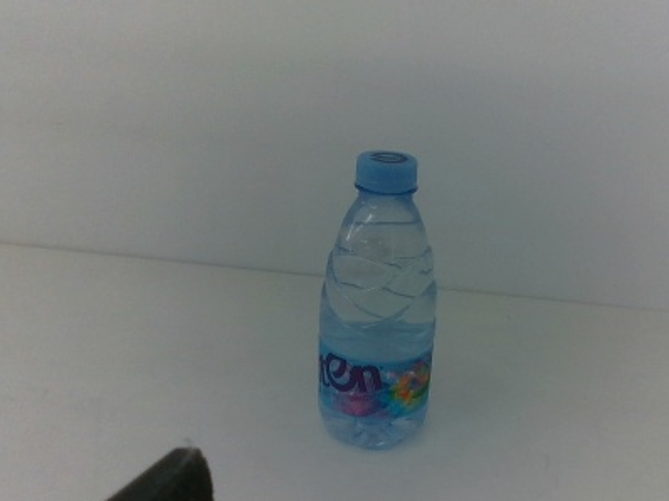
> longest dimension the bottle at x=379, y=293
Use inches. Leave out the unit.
6.5
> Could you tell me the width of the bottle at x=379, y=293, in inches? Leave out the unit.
2.4
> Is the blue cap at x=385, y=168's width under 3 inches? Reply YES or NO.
YES
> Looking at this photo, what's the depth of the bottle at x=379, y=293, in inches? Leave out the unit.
15.7
